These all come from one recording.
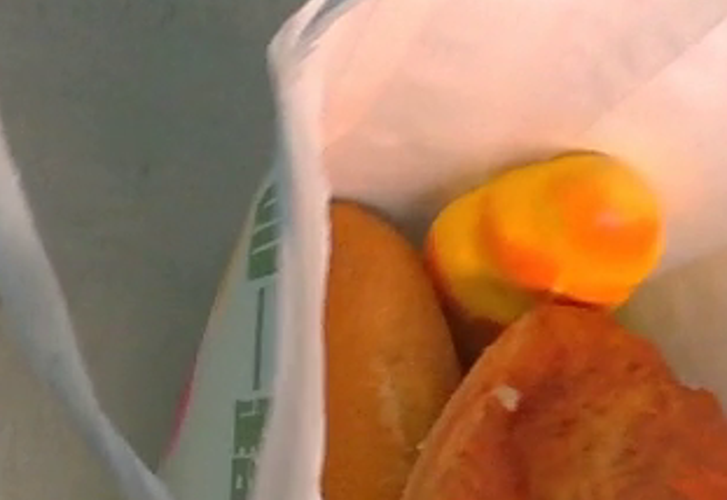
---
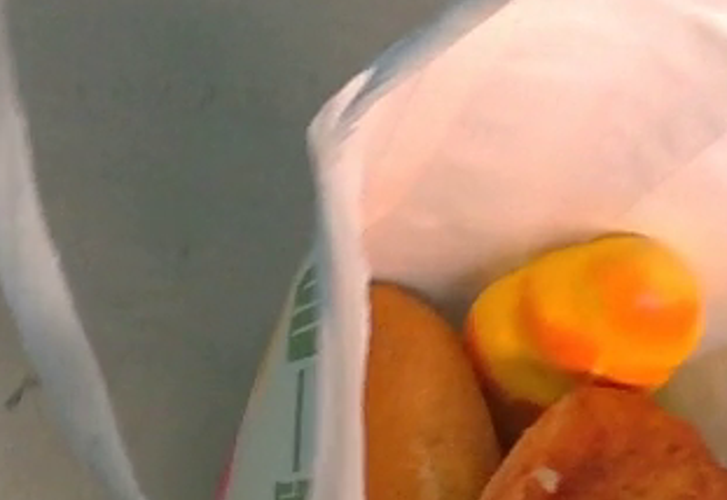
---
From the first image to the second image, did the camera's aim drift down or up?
up
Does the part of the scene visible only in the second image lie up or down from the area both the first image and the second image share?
up
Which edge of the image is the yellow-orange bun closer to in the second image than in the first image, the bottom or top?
bottom
